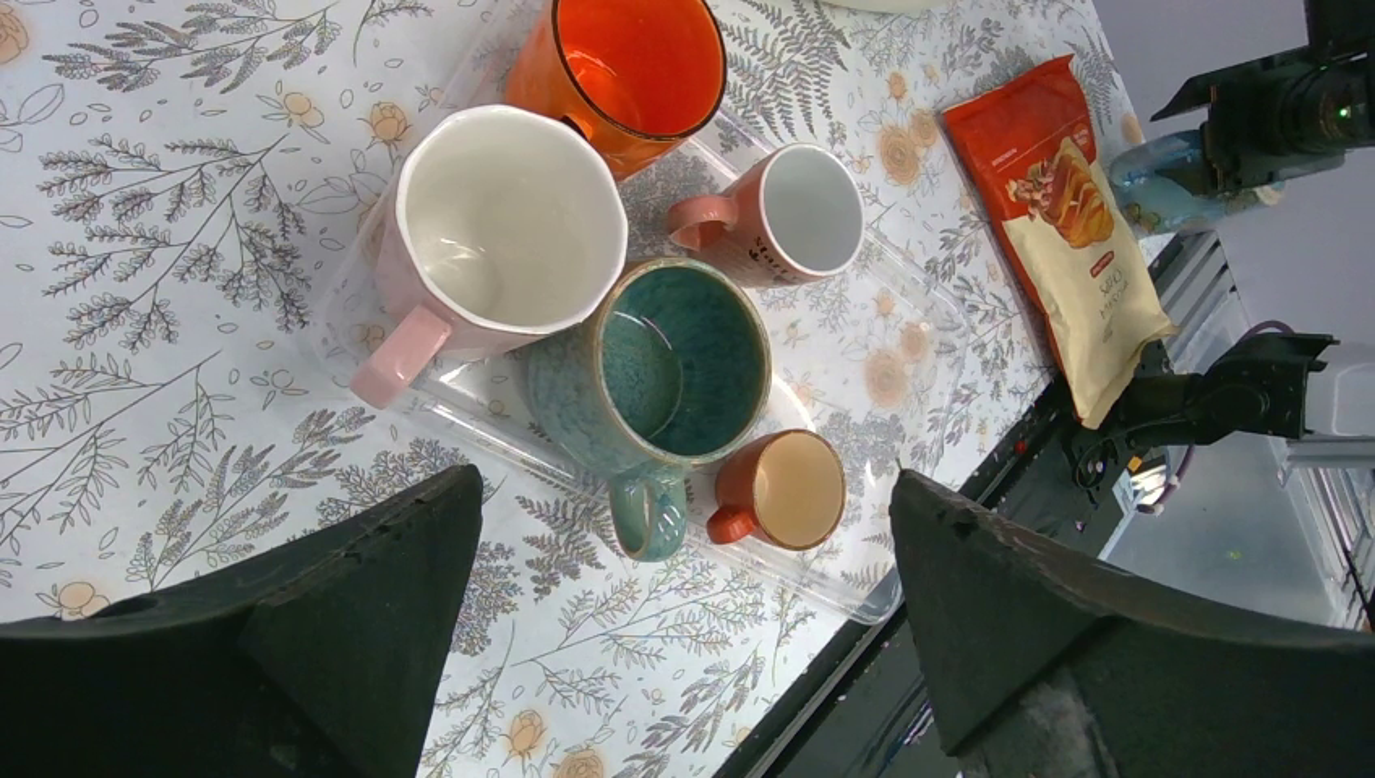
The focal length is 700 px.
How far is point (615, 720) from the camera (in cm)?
36.8
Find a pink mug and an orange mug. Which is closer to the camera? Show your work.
Pink mug: pixel (761, 214), depth ≈ 33.1 cm
Orange mug: pixel (780, 478), depth ≈ 36.8 cm
Depths: 33.1 < 36.8
Closer to the camera: pink mug
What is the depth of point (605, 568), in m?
0.372
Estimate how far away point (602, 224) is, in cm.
26.9
